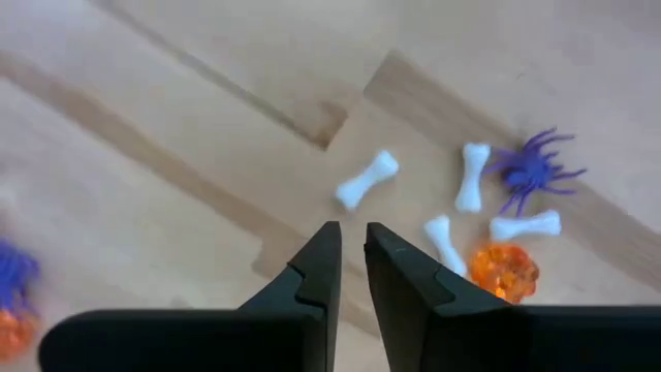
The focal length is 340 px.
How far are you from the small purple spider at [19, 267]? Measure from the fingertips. Distance from the claw tips to the small purple spider at [19, 267] is estimated at 14.3 centimetres.
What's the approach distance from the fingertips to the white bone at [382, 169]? Moving straight along its axis, the tool tip reaches the level of the white bone at [382, 169] after 2.4 centimetres.
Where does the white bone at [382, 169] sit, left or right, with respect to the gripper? The side of the gripper that the white bone at [382, 169] is on is the right.
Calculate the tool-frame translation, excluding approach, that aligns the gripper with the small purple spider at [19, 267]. The in-plane displacement from the gripper axis to the small purple spider at [19, 267] amounts to 13.9 centimetres left and 2.5 centimetres down.
